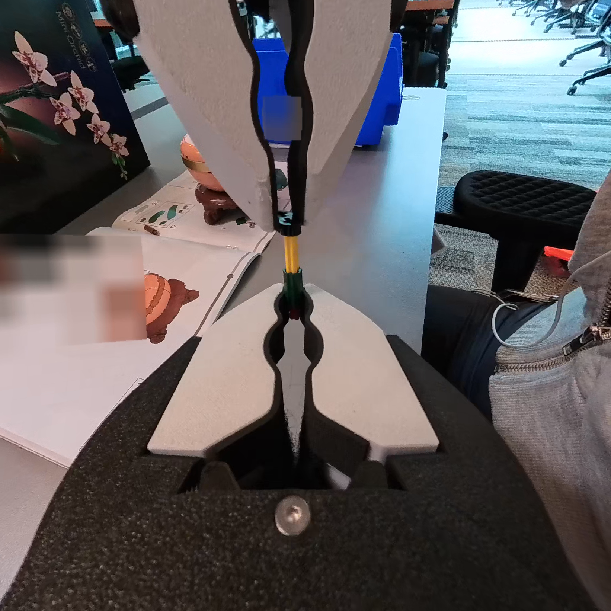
**Depth to pixel (530,309), please. No need to be exact.**
Depth: 0.32 m.

**Work out how far pixel (525,552) is from the camera's viewpoint. No need to be exact.**
Pixel (525,552) sits about 0.05 m away.

**From the camera, how far is pixel (560,84)? No need to be exact.**
Maybe 2.91 m.

**Pixel (560,84) to pixel (421,65), how far? No need to be exact.**
Around 2.09 m, point to point.

**Pixel (144,51) — depth? No need to be exact.**
Approximately 0.07 m.

**Which is closer: pixel (554,338), pixel (421,65)?**
Pixel (554,338), I think.

